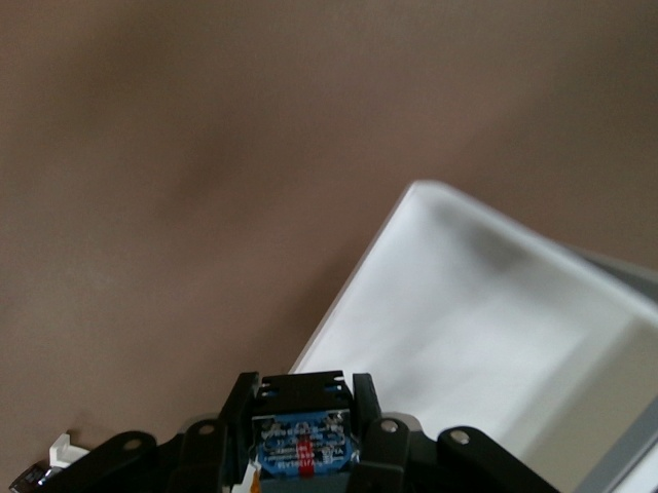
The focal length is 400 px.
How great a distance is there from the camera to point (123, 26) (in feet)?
1.223

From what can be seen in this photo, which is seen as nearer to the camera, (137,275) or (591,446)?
(591,446)

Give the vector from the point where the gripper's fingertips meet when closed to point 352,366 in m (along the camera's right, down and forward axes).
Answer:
(0.022, 0.006, 0.059)

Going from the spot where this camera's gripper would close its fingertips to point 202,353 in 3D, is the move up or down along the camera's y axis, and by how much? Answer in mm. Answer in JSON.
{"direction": "down", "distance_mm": 61}

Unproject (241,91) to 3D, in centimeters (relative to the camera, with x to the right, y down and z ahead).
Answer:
(-8.9, -15.4, 39.0)

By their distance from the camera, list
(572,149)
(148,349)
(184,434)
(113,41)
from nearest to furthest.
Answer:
(184,434) → (113,41) → (572,149) → (148,349)

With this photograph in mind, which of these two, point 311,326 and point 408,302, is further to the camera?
point 311,326

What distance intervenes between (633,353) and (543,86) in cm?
28.8

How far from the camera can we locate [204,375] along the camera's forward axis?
0.458 meters

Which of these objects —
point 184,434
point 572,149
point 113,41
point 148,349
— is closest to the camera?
point 184,434

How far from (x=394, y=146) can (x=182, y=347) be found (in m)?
0.322

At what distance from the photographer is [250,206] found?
0.416 meters

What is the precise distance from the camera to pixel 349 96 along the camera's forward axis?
39.4cm

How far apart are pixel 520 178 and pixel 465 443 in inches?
14.72

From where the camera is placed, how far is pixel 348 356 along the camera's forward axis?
8.69 inches

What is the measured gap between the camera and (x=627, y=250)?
0.439 meters

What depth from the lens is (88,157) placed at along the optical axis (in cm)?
40.1

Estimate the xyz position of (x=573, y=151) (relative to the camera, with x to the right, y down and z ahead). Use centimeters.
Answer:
(25.2, -10.1, 41.2)

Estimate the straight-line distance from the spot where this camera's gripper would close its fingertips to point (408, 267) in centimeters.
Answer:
8.5

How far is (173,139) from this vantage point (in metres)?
0.398

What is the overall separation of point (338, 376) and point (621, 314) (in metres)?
0.165

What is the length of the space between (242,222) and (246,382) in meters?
0.289

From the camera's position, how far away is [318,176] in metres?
0.411

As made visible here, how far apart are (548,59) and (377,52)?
17.0cm

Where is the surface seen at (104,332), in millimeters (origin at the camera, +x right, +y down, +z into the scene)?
(-256, 95, 445)

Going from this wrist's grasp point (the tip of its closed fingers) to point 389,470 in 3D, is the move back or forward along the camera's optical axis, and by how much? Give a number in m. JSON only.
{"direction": "back", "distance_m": 0.074}

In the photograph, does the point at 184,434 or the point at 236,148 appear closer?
the point at 184,434
